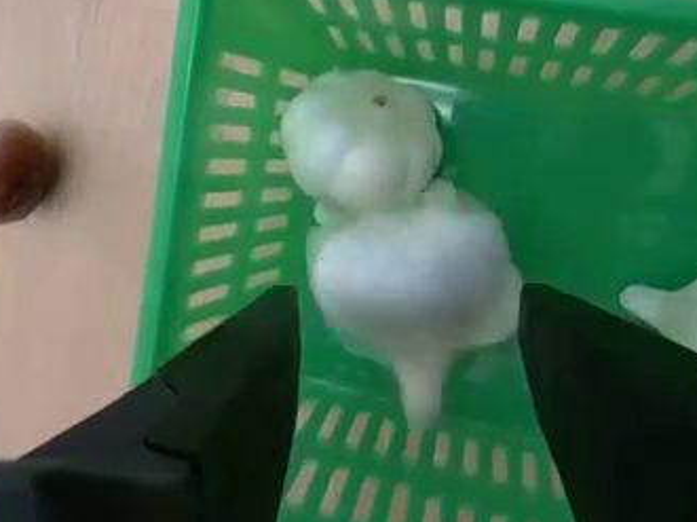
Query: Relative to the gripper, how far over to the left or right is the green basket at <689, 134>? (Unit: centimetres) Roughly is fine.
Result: 7 cm to the right.
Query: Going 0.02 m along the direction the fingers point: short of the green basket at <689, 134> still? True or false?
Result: True.
